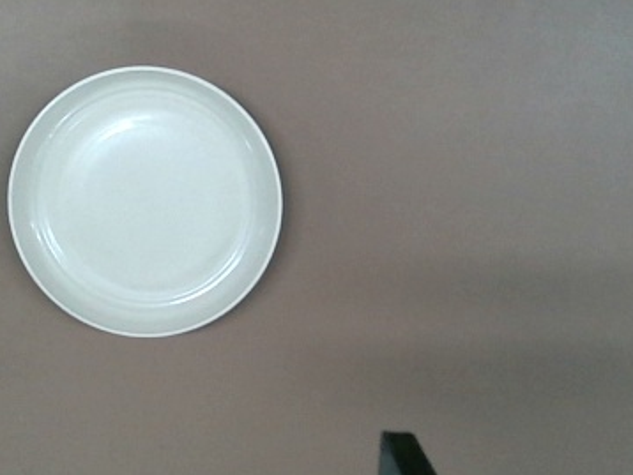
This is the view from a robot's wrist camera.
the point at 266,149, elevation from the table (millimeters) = 25
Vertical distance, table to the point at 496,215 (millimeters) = 0
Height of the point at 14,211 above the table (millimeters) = 24
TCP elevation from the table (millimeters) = 361
